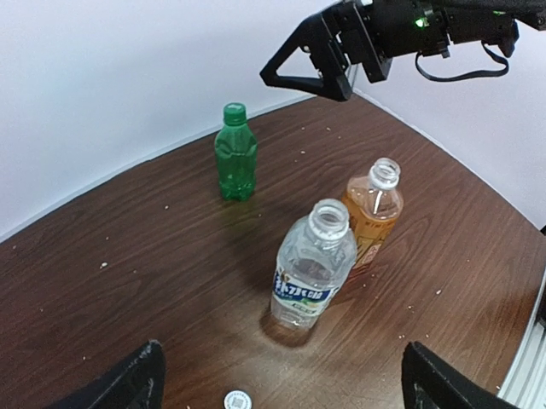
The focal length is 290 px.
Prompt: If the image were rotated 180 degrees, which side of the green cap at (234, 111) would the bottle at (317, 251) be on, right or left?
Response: Left.

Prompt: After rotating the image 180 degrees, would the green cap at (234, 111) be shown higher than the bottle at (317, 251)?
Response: No.

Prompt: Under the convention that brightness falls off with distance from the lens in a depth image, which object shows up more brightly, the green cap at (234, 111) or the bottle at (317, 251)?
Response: The bottle.

